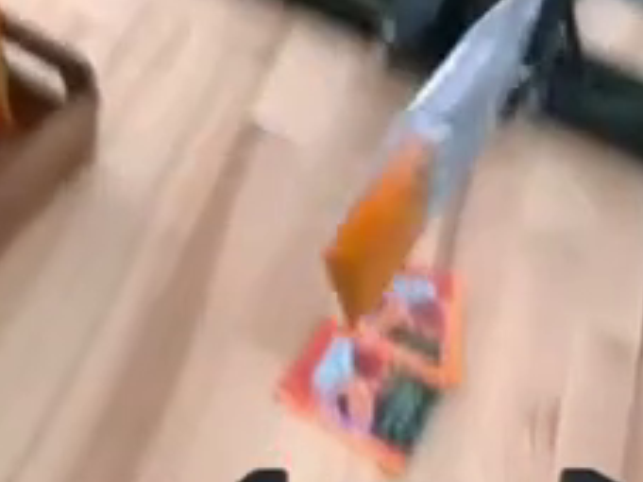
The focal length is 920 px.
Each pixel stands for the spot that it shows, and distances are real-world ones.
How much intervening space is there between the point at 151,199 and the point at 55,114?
0.07m

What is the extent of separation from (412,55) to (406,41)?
0.037ft

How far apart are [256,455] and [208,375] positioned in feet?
0.16

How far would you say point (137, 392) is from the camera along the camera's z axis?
449mm

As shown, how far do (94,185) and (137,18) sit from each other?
0.14 m

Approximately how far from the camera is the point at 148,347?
0.47 metres

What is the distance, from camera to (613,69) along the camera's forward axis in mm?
687

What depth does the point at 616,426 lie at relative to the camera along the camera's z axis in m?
0.52

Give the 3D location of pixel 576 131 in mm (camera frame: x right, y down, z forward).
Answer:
(182, -76, 664)

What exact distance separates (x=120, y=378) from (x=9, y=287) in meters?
0.07

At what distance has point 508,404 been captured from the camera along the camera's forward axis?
506 millimetres

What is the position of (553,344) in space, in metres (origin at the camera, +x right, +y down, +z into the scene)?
(0.139, 0.062, 0.542)

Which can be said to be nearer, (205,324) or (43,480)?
(43,480)

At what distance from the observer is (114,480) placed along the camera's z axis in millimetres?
418

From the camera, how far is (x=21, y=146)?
50.7cm

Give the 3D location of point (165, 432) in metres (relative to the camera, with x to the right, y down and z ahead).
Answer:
(-0.075, 0.093, 0.440)

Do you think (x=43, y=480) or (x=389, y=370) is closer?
(x=43, y=480)

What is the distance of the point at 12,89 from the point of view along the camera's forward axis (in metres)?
0.50

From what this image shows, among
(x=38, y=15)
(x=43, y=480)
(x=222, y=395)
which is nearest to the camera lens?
(x=43, y=480)

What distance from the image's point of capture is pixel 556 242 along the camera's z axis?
59.5 cm

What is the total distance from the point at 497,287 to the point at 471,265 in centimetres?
2.1

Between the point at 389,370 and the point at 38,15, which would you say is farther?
the point at 38,15

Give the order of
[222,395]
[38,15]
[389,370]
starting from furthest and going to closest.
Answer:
[38,15] → [389,370] → [222,395]
